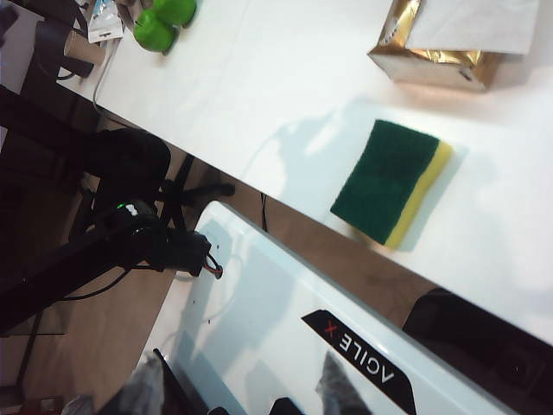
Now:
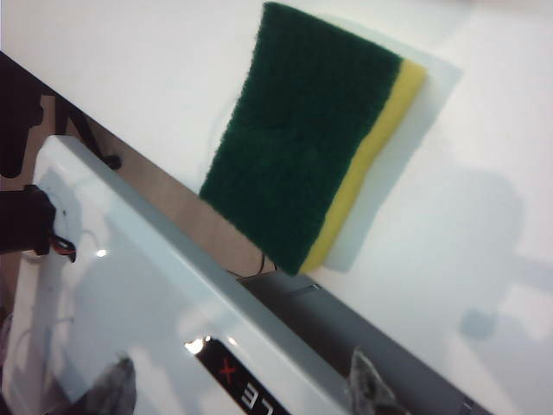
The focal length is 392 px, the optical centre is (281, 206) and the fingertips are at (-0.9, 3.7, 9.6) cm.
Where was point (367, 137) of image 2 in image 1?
[424, 173]
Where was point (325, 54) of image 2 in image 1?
[404, 139]
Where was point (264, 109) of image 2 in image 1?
[371, 165]
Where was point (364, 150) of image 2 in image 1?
[422, 182]
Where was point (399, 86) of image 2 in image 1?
[439, 150]
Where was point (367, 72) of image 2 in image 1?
[423, 146]
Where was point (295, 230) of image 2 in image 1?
[385, 220]
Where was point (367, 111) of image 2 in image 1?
[423, 161]
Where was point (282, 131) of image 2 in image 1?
[380, 175]
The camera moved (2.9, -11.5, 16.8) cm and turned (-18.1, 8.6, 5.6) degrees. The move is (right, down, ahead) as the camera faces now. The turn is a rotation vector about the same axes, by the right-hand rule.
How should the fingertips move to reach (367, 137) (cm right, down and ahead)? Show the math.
In image 1: (424, 173)
Lens distortion: small
With the camera's turn undone = (424, 173) rotated by (18.1, -8.6, -5.6) degrees = (359, 33)
Shift in y = 33 - 137 = -104 px
Pixels from centre = 33 - 206 = -173 px
Depth = (focal length * move down - pixels from centre * move ahead) / shift = (392 * (-11.5) - (-173) * 16.8) / (-104) = (-4508 - (-2906.4)) / (-104) = -1601.6 / (-104) = 15.4 cm
Right of the camera = (x - centre x) * depth / focal length = (367 - 281) * 15.4 / 392 = 3.4 cm
Down from the camera = (y - centre y) * depth / focal length = (137 - 206) * 15.4 / 392 = -2.7 cm
Offset = (right, down, depth) - fingertips = (3.4, -2.7, 15.4) - (-0.9, 3.7, 9.6) = (4.3, -6.4, 5.8) cm
Would the fingertips close on that exact spot? no
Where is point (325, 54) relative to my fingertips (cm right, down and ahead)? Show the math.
In image 1: (404, 139)
Lens distortion: small
With the camera's turn undone = (404, 139) rotated by (18.1, -8.6, -5.6) degrees = (338, -6)
Shift in y = -6 - 54 = -60 px
Pixels from centre = -6 - 206 = -212 px
Depth = (focal length * move down - pixels from centre * move ahead) / shift = (392 * (-11.5) - (-212) * 16.8) / (-60) = (-4508 - (-3561.6)) / (-60) = -946.4 / (-60) = 15.8 cm
Right of the camera = (x - centre x) * depth / focal length = (325 - 281) * 15.8 / 392 = 1.8 cm
Down from the camera = (y - centre y) * depth / focal length = (54 - 206) * 15.8 / 392 = -6.1 cm
Offset = (right, down, depth) - fingertips = (1.8, -6.1, 15.8) - (-0.9, 3.7, 9.6) = (2.7, -9.8, 6.2) cm
Would the fingertips close on that exact spot? no
